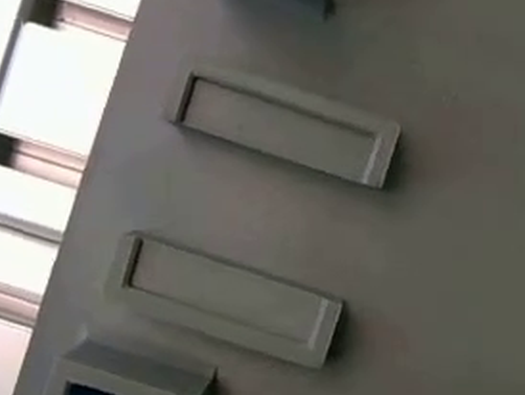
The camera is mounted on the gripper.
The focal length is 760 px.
- So how far away from us is the grey plastic holder @ column 173, row 284 in this picture?
- 0.190 m.
- how long the grey plastic holder @ column 173, row 284 in real life
- 0.056 m.
- the grey plastic holder @ column 173, row 284 how wide
- 0.019 m.
